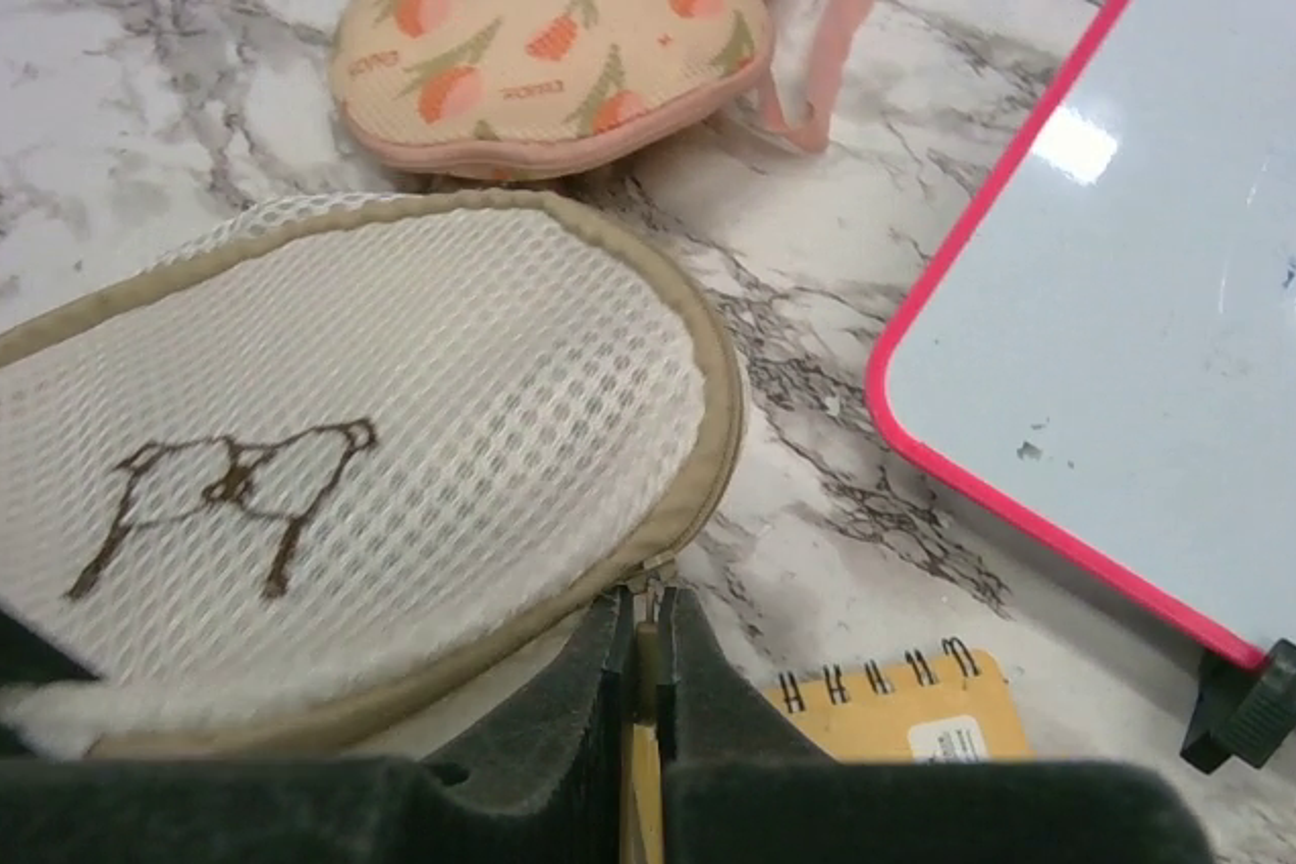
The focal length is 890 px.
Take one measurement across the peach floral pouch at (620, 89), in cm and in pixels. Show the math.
True size ≈ 21.5 cm
Edge pixels: (333, 89), (836, 89)
Size in pixels = 836 - 333 = 503 px
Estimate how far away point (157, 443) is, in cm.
16.5
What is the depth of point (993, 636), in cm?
26.3
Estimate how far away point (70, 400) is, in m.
0.175
